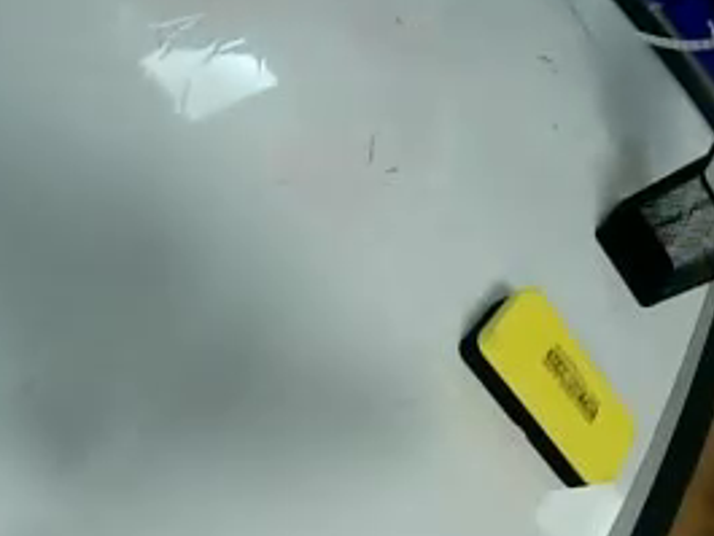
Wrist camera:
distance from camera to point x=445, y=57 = 15.1 in
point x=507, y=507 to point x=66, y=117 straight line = 11.3 in
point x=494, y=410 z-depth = 11.0 in
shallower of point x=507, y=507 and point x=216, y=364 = point x=216, y=364
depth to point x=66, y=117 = 9.2 in
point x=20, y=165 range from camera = 8.5 in
